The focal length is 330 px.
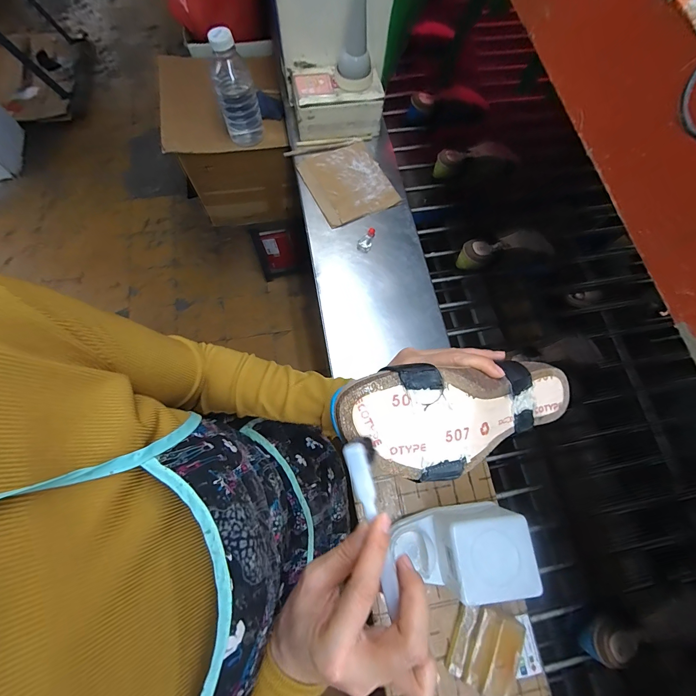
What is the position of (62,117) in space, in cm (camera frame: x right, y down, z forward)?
(-159.1, -128.2, 181.6)

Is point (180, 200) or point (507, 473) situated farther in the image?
point (180, 200)

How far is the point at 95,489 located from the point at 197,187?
41.22 inches

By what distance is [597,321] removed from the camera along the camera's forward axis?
757mm

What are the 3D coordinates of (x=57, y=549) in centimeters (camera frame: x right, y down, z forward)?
(-12.7, 8.8, 14.3)

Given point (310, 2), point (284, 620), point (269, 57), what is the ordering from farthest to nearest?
point (269, 57) → point (310, 2) → point (284, 620)

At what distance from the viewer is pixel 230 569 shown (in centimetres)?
18.5

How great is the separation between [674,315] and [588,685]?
954 mm

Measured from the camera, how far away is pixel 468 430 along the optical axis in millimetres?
245

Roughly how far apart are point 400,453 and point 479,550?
30.7 centimetres

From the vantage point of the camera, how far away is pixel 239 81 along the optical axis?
30.17 inches

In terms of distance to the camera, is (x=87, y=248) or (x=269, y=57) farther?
(x=87, y=248)

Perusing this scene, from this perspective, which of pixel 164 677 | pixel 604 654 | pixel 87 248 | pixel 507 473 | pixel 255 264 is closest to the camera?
pixel 164 677

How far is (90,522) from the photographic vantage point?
158mm

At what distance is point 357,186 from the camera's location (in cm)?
73.9

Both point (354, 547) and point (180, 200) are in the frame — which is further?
point (180, 200)

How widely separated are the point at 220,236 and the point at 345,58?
3.694ft

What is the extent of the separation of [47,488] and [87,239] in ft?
6.86

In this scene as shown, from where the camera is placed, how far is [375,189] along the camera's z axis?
0.74 metres

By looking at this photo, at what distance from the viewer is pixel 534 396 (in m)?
0.29

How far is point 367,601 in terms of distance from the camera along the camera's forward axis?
0.19 m

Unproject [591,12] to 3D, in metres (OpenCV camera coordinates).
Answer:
(0.213, -0.293, 0.283)

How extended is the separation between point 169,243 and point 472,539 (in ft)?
5.83
